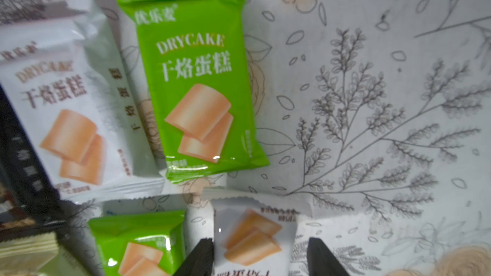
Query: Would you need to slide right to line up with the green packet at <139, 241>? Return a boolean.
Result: false
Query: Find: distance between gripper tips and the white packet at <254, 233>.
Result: 0.011 m
